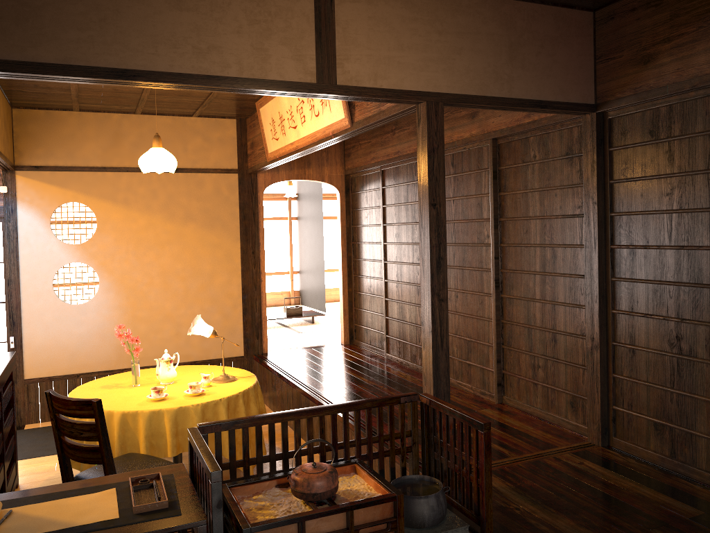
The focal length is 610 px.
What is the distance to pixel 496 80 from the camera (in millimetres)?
3370

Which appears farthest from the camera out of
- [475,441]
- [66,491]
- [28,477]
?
[28,477]

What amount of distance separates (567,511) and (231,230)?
15.4 feet

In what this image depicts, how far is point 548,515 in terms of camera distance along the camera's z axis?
9.30 feet

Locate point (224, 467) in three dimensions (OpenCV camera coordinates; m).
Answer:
(-0.59, 0.98, 2.77)

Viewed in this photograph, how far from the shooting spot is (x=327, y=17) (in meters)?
2.97

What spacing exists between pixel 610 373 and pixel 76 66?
328cm

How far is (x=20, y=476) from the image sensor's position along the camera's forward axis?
4.63 m

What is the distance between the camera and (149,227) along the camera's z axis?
250 inches

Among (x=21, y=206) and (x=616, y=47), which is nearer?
(x=616, y=47)

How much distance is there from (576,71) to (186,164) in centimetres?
423

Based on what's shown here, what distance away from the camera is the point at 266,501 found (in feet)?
8.13

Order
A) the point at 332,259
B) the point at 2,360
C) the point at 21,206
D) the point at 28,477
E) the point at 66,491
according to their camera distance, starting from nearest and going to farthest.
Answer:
the point at 66,491 → the point at 2,360 → the point at 28,477 → the point at 21,206 → the point at 332,259

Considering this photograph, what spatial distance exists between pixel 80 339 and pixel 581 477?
4867 mm

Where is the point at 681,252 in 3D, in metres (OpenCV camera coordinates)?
(1.72, 0.02, 3.23)

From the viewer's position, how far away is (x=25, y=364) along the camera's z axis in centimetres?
592

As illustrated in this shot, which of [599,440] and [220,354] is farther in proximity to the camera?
[220,354]

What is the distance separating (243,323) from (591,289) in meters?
4.07

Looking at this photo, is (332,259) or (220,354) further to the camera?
(332,259)

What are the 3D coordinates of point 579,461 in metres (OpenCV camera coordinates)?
(1.28, 1.20, 3.48)

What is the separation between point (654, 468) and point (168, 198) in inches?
198

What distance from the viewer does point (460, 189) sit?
5.05 m

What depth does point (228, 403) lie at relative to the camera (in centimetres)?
411
